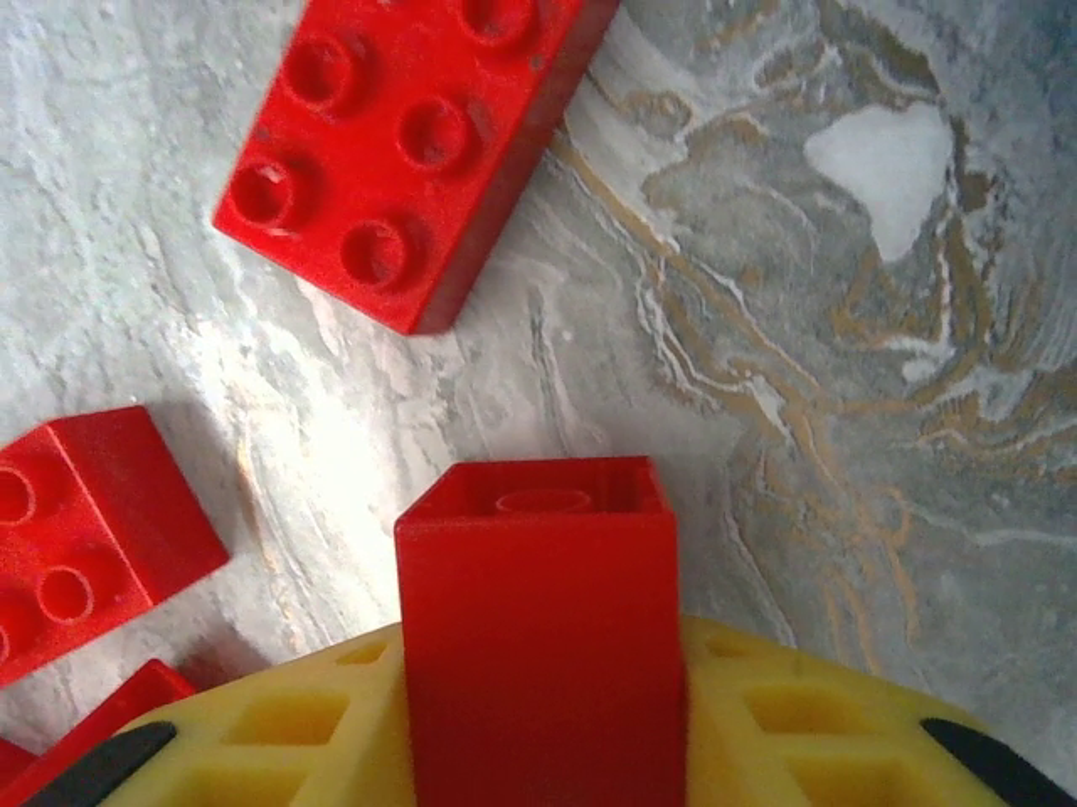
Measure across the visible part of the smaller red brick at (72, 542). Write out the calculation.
True size ~ 3.1 cm
Opposite edges: (18, 439), (117, 626)
Apparent size = sqrt((117 - 18)**2 + (626 - 439)**2) = 212 px
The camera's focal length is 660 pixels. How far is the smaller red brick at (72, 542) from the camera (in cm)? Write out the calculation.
Depth = focal length * true size / apparent size = 660 * 3.1 / 212 = 9.7 cm
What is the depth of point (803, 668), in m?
0.073
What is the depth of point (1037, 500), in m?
0.096
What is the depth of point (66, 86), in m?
0.107
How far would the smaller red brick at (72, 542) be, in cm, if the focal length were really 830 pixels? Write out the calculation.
Depth = focal length * true size / apparent size = 830 * 3.1 / 212 = 12.1 cm
